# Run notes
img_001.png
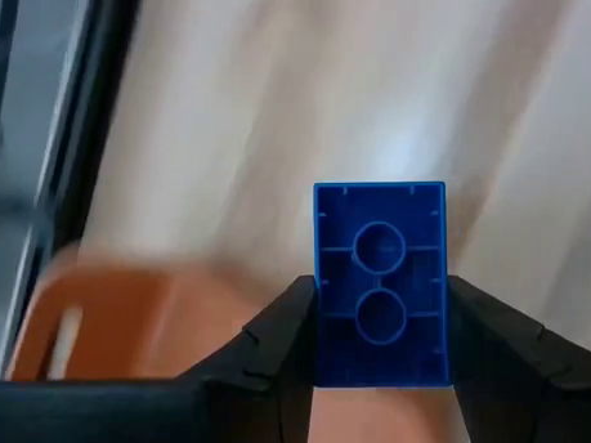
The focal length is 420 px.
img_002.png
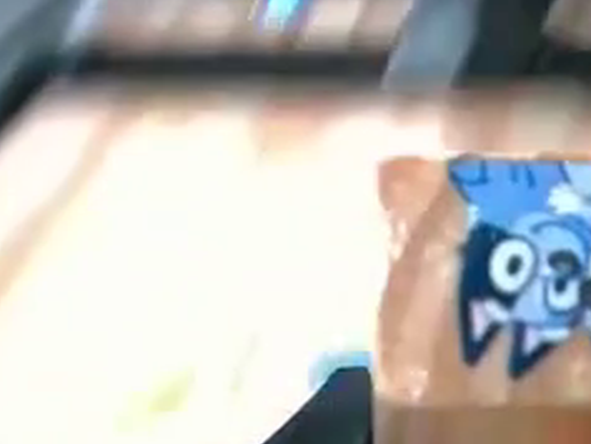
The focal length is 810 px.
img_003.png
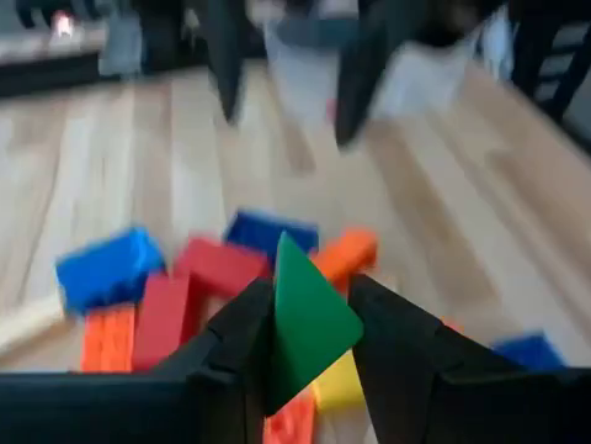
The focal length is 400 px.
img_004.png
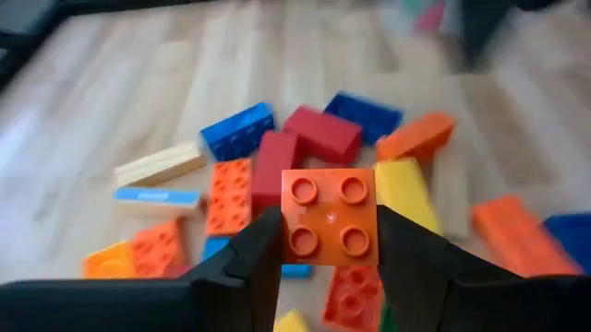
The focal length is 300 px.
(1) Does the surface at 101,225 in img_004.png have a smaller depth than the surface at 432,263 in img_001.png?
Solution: No.
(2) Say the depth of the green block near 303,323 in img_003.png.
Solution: ~8.7 cm.
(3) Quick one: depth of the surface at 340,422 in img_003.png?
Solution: ~22.4 cm.
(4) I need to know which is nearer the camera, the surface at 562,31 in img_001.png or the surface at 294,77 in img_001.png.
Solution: The surface at 562,31 in img_001.png.
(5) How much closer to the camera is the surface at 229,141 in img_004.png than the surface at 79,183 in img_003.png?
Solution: 10.5 cm.
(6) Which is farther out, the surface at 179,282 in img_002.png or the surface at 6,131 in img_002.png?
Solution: The surface at 6,131 in img_002.png.
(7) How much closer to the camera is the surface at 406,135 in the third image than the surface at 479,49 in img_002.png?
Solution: 16.6 cm.
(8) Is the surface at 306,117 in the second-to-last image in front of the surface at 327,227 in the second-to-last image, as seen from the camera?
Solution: No.
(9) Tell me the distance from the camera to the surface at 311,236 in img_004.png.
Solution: ~9.7 cm.
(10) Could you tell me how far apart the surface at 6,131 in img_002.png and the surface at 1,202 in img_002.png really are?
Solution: ~10.0 cm.
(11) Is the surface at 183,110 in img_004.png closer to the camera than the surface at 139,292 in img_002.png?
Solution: Yes.
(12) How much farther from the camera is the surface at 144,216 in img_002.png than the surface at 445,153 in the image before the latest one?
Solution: 13.9 cm.
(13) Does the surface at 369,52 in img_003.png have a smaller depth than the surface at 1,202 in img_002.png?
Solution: Yes.
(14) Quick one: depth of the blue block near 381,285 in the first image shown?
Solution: ~9.7 cm.
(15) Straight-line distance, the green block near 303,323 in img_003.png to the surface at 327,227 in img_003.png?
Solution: ~23.4 cm.
